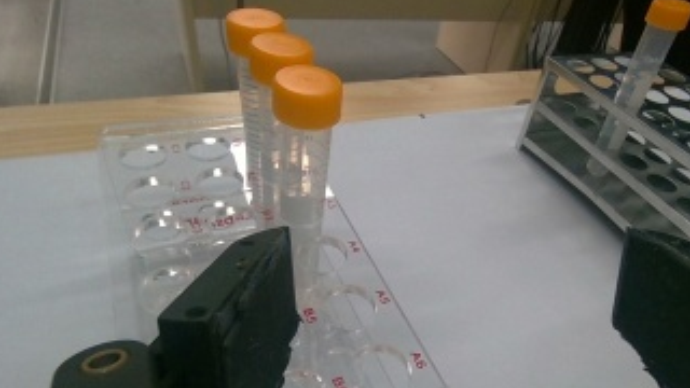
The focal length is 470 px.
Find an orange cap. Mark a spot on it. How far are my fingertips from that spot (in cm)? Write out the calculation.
Where the fingertips would meet: pixel (448, 258), depth: about 11.2 cm
Orange cap: pixel (307, 89), depth: about 13.4 cm
Forward = object depth - fingertip depth = 13.4 - 11.2 = 2.2 cm
Right of the fingertips: about -3.8 cm
Down from the fingertips: about -4.8 cm
Distance = sqrt(forward^2 + right^2 + down^2) = sqrt(2.2^2 + (-3.8)^2 + (-4.8)^2) = 6.5 cm
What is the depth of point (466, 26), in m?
1.928
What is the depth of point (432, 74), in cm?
203.0
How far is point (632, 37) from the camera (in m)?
1.321
